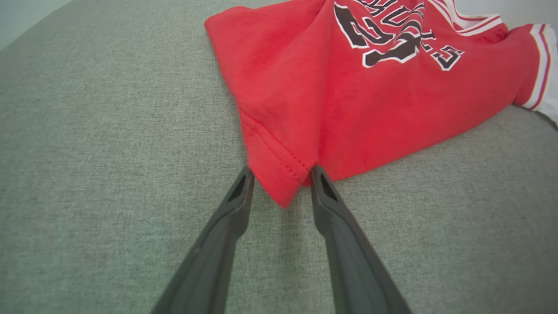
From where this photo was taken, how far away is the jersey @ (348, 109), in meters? 0.148 meters
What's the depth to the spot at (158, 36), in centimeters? 19.9 centimeters
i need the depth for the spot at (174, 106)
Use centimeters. 15.2 centimeters
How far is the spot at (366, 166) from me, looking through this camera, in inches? 5.8 inches
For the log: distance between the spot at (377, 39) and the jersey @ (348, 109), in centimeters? 11.1 centimeters
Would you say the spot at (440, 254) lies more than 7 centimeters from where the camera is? yes
